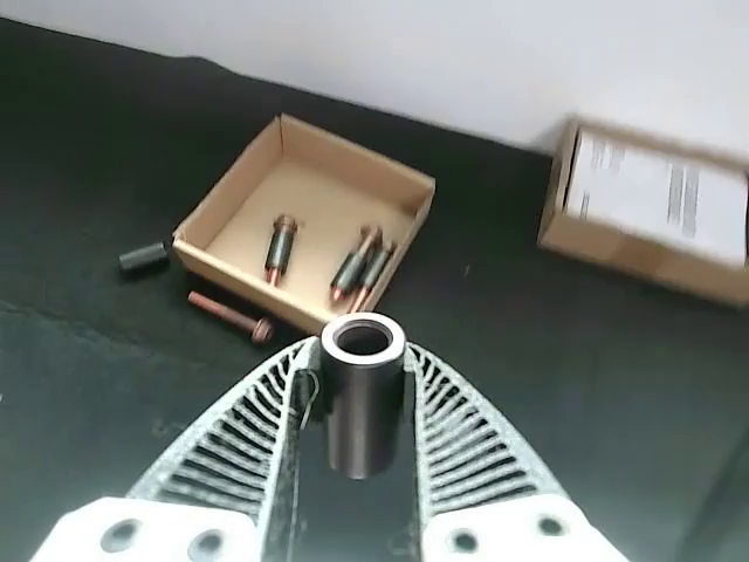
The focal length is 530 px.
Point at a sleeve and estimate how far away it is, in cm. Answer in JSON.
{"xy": [364, 410], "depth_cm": 12.4}
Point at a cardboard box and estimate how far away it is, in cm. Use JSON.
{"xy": [322, 205], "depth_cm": 48.5}
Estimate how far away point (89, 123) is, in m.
0.521
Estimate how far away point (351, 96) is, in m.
0.551
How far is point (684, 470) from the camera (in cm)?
38.4
